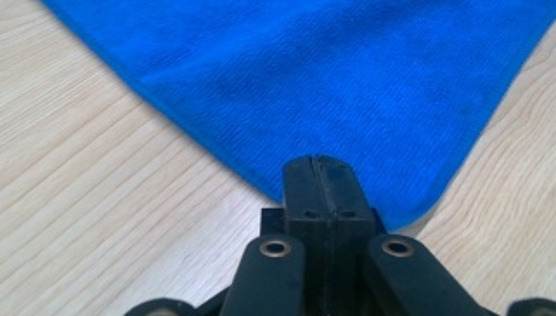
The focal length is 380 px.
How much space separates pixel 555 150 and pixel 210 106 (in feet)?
0.500

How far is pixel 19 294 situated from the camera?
0.137m

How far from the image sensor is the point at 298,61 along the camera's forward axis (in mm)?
187

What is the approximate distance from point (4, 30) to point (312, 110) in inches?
7.06

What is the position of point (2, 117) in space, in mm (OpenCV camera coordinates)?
(-132, -20, 179)

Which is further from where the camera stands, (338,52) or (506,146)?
(338,52)

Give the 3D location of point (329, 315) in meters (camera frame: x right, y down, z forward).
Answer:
(0.011, 0.034, 0.081)

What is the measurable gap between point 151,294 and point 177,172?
1.98 inches

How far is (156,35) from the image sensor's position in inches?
7.86

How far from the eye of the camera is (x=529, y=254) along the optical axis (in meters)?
0.139

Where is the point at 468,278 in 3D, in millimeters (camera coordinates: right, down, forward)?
(69, 44, 136)

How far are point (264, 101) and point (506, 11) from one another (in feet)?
0.466

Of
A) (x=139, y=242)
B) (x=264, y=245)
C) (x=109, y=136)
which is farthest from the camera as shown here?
(x=109, y=136)

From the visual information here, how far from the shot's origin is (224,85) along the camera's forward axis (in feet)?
0.591

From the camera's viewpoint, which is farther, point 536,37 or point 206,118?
point 536,37

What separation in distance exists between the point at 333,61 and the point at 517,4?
0.110 metres

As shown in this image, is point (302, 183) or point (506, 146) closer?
point (302, 183)

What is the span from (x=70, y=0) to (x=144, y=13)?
4.7 centimetres

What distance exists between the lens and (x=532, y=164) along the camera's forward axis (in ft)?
0.519

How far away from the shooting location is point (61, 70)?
0.632 ft

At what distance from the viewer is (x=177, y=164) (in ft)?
0.536

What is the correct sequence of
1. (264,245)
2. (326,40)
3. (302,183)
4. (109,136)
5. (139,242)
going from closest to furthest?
(264,245) → (302,183) → (139,242) → (109,136) → (326,40)

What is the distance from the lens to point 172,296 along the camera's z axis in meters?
0.136
